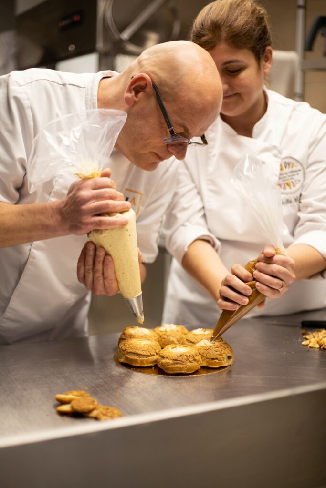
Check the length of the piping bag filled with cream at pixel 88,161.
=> around 41cm
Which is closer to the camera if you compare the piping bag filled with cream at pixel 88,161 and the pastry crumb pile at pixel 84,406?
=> The pastry crumb pile is nearer.
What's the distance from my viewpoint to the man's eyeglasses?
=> Depth: 155cm.
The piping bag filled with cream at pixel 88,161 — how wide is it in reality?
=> I'd estimate 16cm.
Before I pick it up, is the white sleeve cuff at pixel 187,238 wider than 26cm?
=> no
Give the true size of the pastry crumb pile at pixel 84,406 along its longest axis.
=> That's around 11cm.
